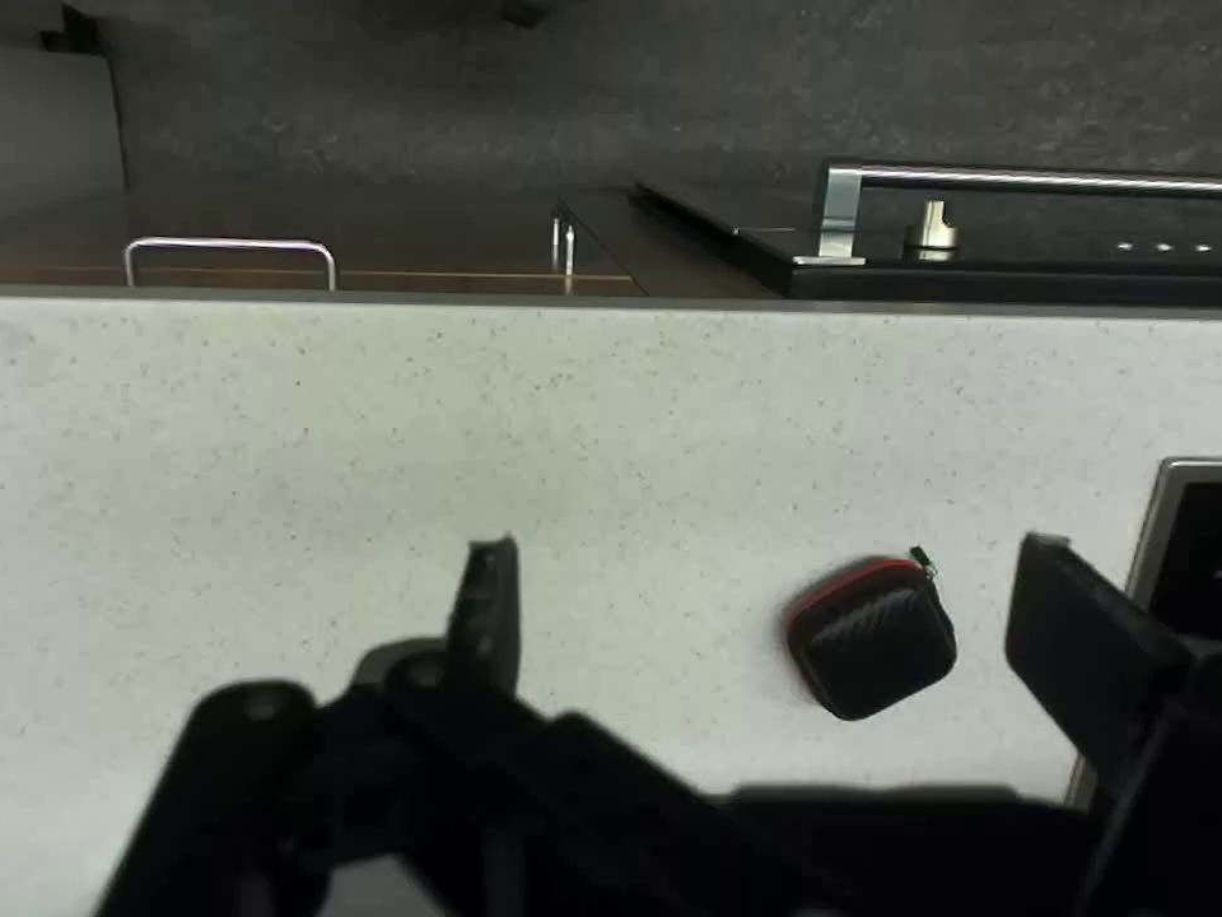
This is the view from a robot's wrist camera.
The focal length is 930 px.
To grasp the black-and-red case, the gripper must open about 7.6 centimetres.
From the black-and-red case at (872, 638) to the counter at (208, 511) it is 31.4 centimetres.
